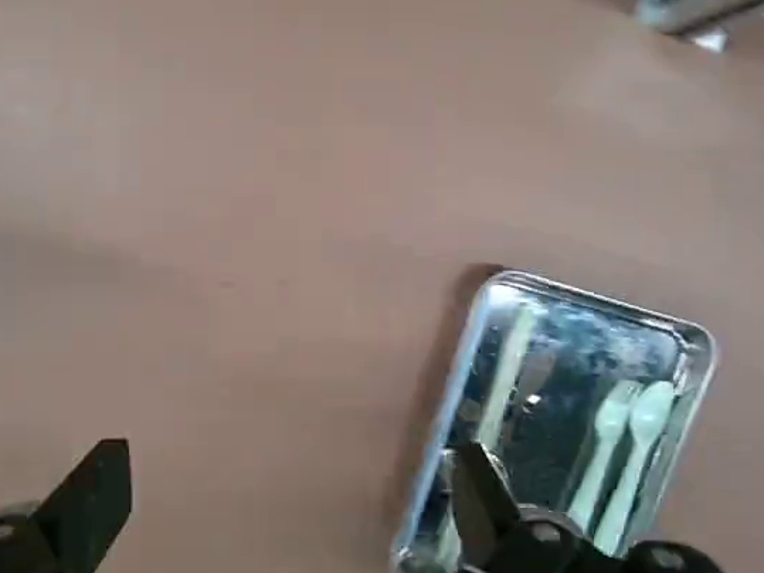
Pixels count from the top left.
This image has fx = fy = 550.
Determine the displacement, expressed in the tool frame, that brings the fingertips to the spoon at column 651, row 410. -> Right: 274 millimetres, down: 102 millimetres, forward: 289 millimetres.
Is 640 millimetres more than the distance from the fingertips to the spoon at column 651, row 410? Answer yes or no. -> Yes.
